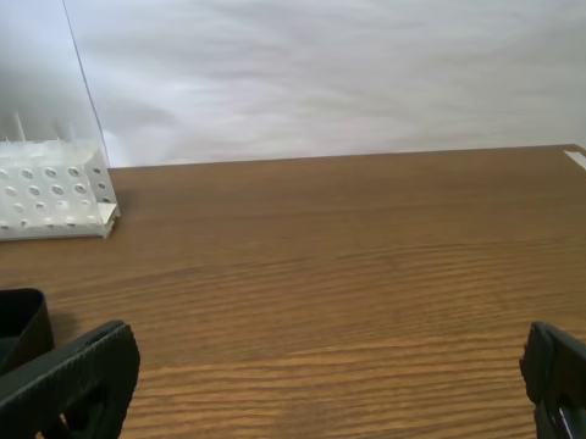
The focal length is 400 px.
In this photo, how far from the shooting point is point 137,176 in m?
0.596

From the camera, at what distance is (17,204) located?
17.22 inches

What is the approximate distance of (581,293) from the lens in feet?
1.153

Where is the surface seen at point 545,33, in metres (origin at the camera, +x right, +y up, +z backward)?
(0.377, 0.280, -0.562)

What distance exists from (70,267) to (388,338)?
0.319 m

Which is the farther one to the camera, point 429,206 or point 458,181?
point 458,181

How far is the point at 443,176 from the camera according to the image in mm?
574

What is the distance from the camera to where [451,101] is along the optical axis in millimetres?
611

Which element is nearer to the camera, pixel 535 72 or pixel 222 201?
pixel 222 201

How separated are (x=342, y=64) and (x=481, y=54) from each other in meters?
0.213

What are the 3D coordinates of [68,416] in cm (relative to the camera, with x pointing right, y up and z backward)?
(-4.1, -3.7, -7.7)

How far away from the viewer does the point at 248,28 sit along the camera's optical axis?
1.761 feet

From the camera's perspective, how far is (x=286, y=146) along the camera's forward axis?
24.97 inches

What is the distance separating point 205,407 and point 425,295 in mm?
209

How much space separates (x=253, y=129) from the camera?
615 millimetres

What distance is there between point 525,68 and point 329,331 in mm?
534

